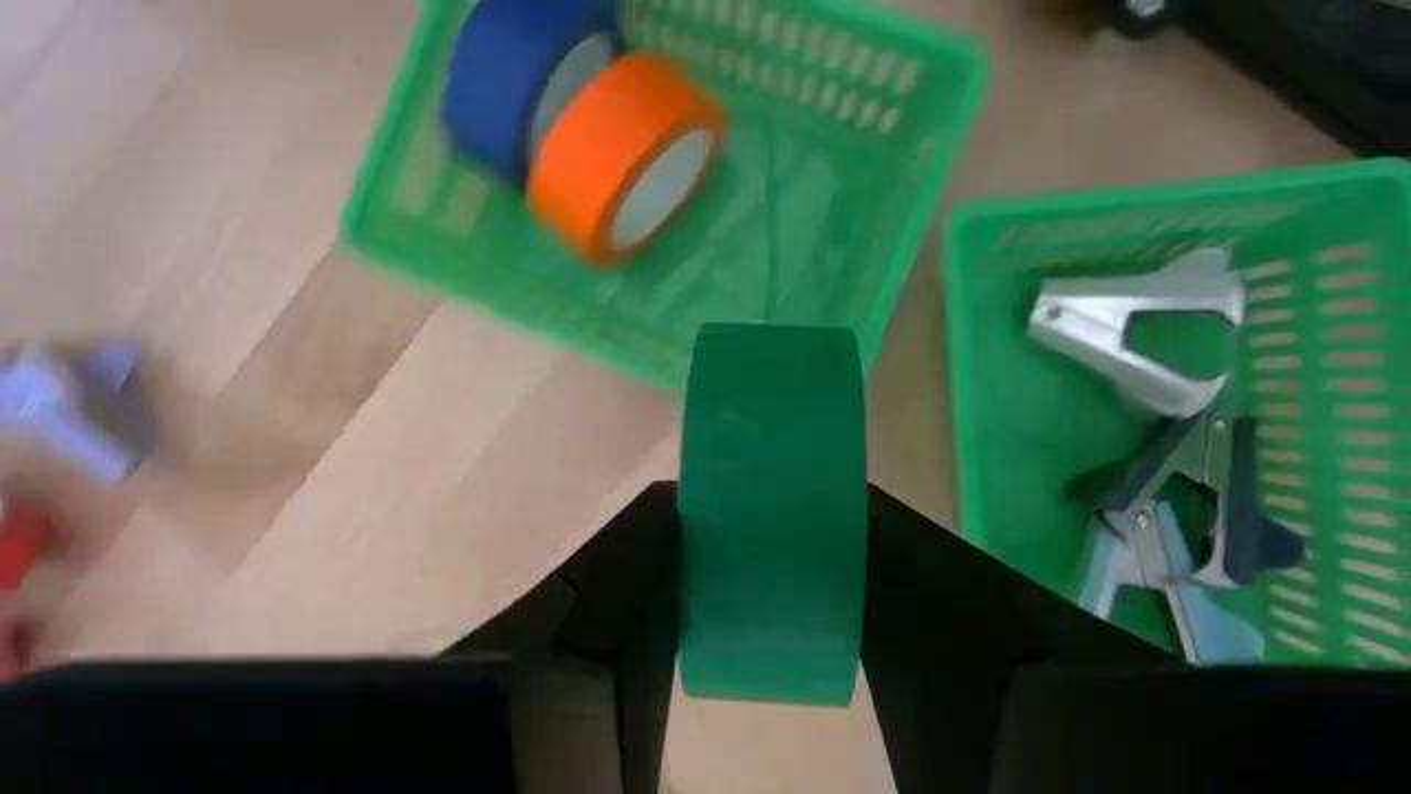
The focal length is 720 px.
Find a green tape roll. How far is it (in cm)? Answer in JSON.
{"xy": [768, 497], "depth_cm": 9.3}
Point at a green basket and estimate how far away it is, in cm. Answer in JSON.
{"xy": [869, 179], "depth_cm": 23.7}
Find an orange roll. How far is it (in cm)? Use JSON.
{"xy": [629, 122], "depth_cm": 18.7}
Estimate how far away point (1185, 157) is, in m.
0.227
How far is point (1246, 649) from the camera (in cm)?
20.4
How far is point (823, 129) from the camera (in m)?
0.238
